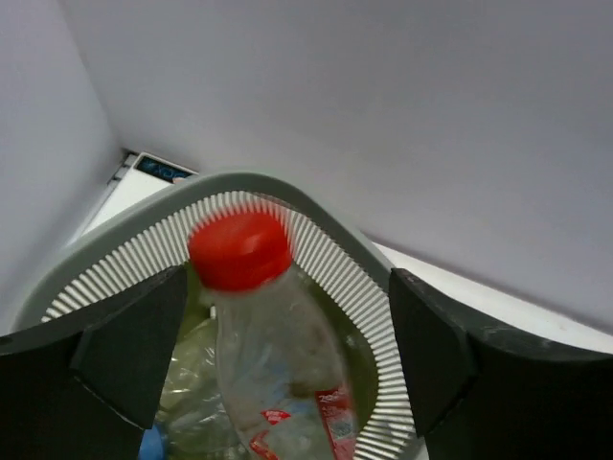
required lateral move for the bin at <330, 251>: right
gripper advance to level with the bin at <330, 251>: 108mm
